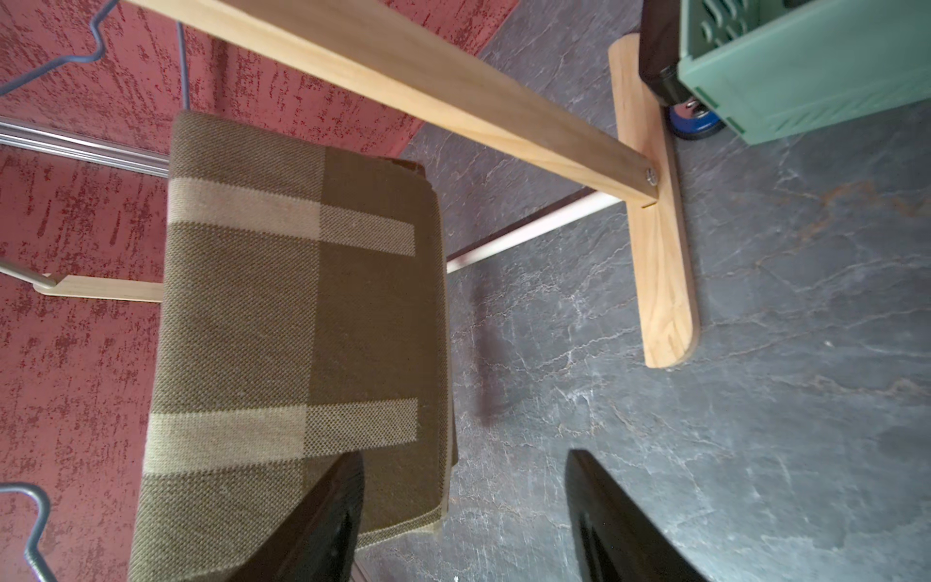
In gripper-forward terms, how far away is the scarf at (301, 311) from the tips? Round it.
5 in
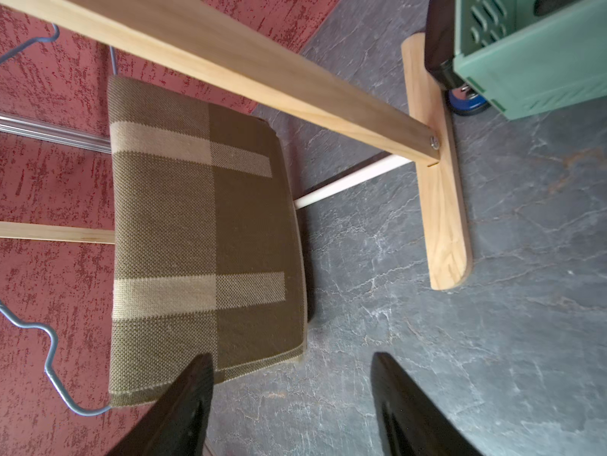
In gripper-forward terms, how far away is the rack at (243, 76) from the tips? Round it.
3 in
